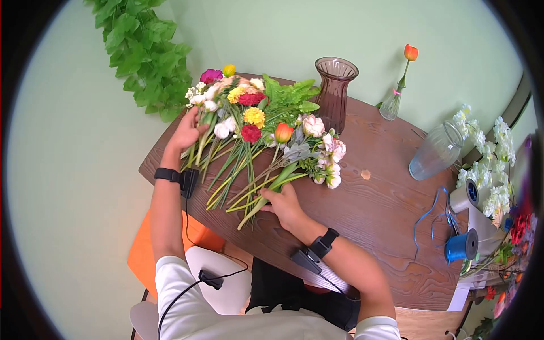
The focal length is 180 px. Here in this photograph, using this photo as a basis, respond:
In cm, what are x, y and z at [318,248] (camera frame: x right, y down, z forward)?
(8.0, 14.3, 29.9)

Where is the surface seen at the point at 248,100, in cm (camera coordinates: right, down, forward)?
(-5.6, -14.7, 33.9)

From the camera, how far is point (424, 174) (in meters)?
0.37

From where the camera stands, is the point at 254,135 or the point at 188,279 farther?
the point at 254,135

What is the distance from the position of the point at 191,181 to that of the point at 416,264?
0.60 metres

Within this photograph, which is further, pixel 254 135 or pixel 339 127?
pixel 339 127

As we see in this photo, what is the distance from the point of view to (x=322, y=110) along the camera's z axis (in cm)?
39.7

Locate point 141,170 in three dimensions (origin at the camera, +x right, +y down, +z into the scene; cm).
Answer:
(-49.0, -0.6, 50.0)

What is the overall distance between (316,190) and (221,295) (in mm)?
562

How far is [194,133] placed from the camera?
366 mm

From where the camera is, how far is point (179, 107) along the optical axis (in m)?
0.64

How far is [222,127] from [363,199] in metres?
0.38

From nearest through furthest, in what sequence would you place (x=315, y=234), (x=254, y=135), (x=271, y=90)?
(x=315, y=234) < (x=254, y=135) < (x=271, y=90)

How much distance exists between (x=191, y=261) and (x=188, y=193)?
17.17 inches

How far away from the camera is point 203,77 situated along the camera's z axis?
1.762 ft

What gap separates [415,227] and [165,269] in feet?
1.84

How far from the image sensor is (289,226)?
0.33 meters

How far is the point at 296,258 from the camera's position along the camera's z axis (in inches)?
12.68

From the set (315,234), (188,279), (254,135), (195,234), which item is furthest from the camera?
(195,234)

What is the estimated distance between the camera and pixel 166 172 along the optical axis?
1.035 ft

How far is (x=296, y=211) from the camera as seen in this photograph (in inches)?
12.73

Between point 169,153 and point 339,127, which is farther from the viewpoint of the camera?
point 339,127

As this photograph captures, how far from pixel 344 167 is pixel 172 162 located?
16.29 inches
